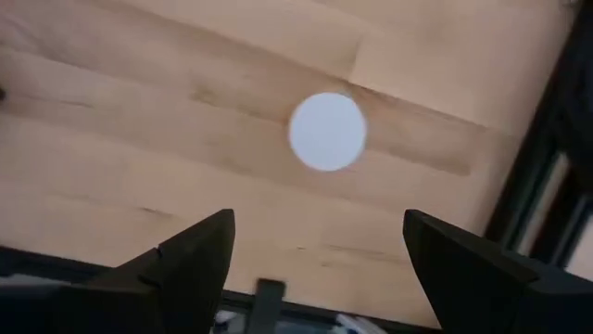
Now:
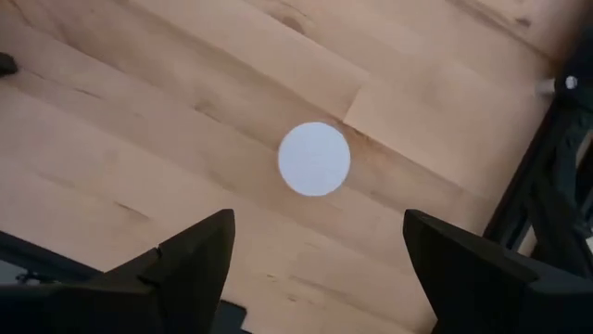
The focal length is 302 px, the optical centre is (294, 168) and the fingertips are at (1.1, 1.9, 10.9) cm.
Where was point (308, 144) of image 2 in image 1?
[318, 118]
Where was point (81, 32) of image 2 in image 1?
[56, 42]
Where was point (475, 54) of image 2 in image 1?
out of view
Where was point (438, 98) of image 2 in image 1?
[447, 35]
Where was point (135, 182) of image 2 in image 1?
[149, 184]
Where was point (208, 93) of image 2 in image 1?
[206, 80]
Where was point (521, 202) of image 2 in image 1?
[548, 133]
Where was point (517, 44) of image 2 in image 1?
out of view
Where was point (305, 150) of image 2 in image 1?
[318, 127]
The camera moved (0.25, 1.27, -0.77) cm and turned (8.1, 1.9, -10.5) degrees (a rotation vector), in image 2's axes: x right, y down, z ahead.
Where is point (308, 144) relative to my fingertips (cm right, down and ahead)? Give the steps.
Same point in image 1: (318, 118)
Lens distortion: small
Corrected for the turn = (318, 118) rotated by (-8.1, -1.9, 10.5) degrees = (312, 165)
Parallax in y = 165 - 144 = 21 px
Pixels from centre = 165 - 168 = -3 px
Depth = (focal length * move down - pixels from centre * move ahead) / parallax = (302 * 1.27 - (-3) * (-0.77)) / 21 = (383.54 - 2.31) / 21 = 381.23 / 21 = 18.2 cm
Right of the camera = (x - centre x) * depth / focal length = (308 - 294) * 18.2 / 302 = 0.8 cm
Down from the camera = (y - centre y) * depth / focal length = (144 - 168) * 18.2 / 302 = -1.4 cm
Offset = (right, down, depth) - fingertips = (0.8, -1.4, 18.2) - (1.1, 1.9, 10.9) = (-0.3, -3.3, 7.3) cm
Between the fingers? no
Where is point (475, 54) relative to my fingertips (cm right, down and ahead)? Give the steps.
Same point in image 1: out of view, so can't triangulate
Depth by eye ~ 25.0 cm
Right of the camera ~ 15.2 cm
Down from the camera ~ -9.6 cm
Offset = (right, down, depth) - fingertips = (15.2, -9.6, 25.0) - (1.1, 1.9, 10.9) = (14.1, -11.5, 14.1) cm
Between the fingers? no
